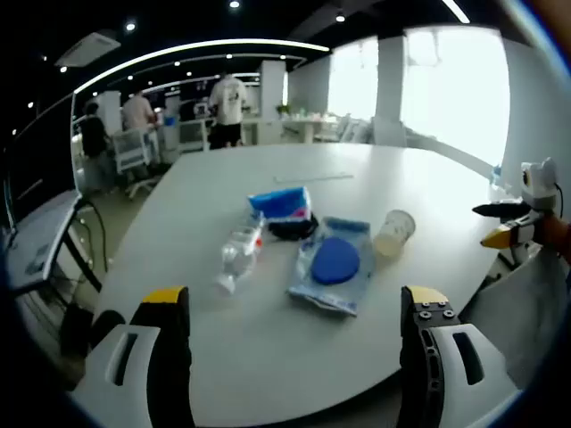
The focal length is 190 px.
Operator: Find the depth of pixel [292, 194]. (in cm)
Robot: roughly 39.2 cm
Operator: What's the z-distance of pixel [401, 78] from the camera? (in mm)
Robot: roughly 2056 mm
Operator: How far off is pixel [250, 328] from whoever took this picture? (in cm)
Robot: roughly 20.2 cm
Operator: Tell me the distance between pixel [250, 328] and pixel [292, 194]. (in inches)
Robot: roughly 10.5 in
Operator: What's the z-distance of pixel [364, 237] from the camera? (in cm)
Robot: roughly 35.1 cm
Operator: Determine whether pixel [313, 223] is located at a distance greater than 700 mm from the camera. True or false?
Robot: false
